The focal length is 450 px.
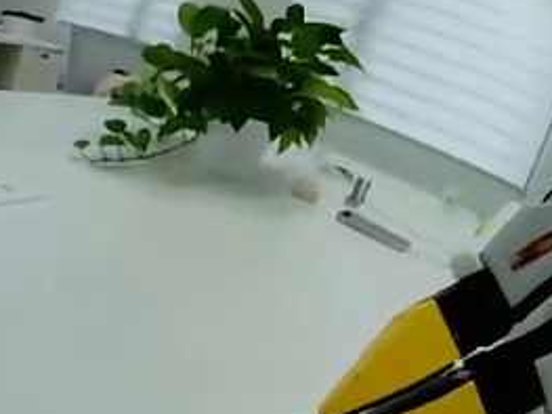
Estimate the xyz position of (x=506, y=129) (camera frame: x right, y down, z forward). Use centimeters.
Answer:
(117.3, -41.6, 203.9)

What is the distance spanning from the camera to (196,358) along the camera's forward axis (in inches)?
12.56

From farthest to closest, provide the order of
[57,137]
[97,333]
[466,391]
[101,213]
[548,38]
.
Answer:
[548,38] > [57,137] > [101,213] > [97,333] > [466,391]

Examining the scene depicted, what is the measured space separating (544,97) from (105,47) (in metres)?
2.061

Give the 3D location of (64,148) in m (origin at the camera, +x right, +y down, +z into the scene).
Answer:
(-0.362, -0.103, 0.692)

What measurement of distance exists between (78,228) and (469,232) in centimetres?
110.3

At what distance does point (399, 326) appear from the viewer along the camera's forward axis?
0.416 ft

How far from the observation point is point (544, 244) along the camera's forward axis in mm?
132

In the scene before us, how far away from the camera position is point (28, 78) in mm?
2555

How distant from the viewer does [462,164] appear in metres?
2.141

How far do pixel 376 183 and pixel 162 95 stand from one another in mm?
895

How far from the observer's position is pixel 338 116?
7.791 feet

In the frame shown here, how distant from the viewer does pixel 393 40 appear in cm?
223.4

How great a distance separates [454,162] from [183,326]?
2072 millimetres

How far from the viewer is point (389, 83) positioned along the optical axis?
7.427 feet

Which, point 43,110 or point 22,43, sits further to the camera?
point 22,43

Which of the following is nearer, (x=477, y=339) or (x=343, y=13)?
(x=477, y=339)

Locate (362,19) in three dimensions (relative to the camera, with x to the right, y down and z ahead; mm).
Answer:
(459, -1050, 2296)

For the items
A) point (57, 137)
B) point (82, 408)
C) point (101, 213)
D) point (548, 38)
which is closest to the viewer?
point (82, 408)

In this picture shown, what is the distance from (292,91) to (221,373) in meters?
0.567

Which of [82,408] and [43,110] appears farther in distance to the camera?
[43,110]

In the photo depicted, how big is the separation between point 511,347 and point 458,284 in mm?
29

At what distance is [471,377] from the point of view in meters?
0.121
